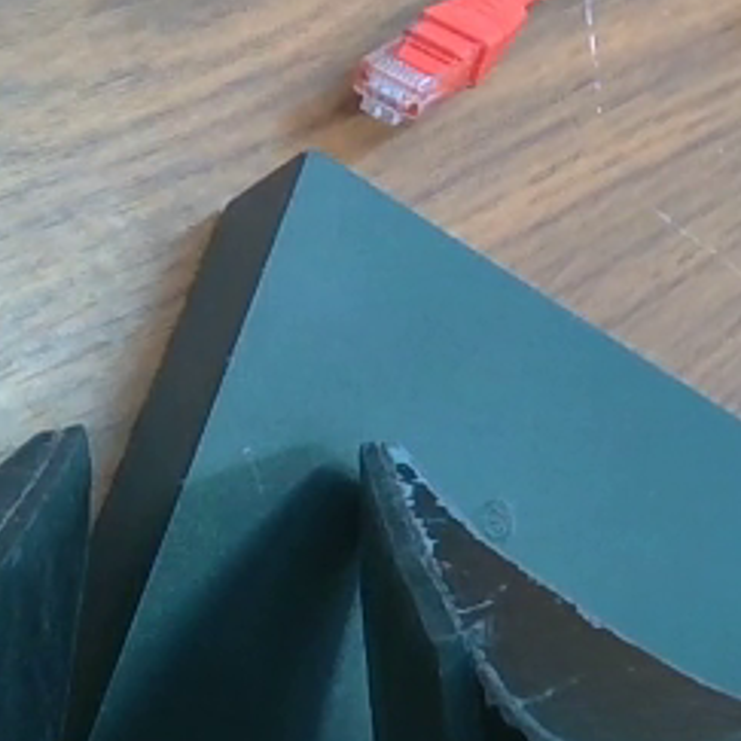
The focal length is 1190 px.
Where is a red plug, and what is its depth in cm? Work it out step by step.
Position in the image: (443, 56)
Edge pixels: (415, 22), (465, 87)
Size in the image = √((465 − 415)² + (87 − 22)²) = 82 px
True size ≈ 1.4 cm
Distance = focal length × true size ÷ size in the image = 1190 × 1.4 ÷ 82 = 20.3 cm
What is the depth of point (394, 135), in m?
0.205
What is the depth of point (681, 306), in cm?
22.9
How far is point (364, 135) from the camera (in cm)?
20.1
